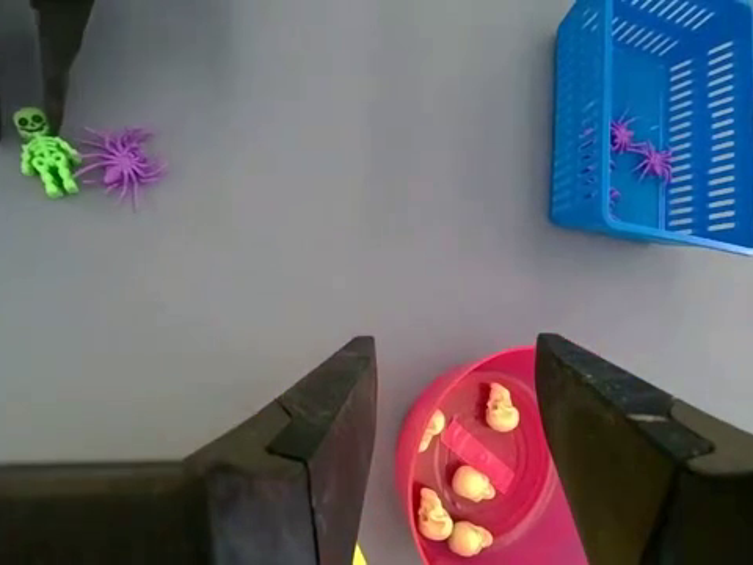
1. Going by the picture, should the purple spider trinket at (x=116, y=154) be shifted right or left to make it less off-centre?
Right
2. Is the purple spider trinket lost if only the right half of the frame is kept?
Yes
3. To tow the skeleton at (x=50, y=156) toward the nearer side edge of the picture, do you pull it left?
Yes
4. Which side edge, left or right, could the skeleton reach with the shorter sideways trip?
Left
